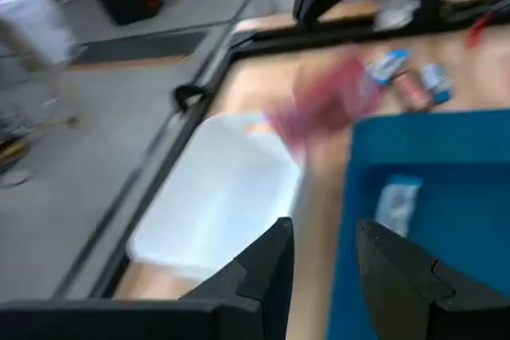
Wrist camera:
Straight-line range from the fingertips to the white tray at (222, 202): 12.5 inches.
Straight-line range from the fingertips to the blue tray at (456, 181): 11.8 inches.
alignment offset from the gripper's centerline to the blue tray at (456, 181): Right by 6.5 inches, down by 2.9 inches.
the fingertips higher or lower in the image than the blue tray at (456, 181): Lower.
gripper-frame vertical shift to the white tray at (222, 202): Down by 4.7 inches.
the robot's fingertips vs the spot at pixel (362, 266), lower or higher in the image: Higher.
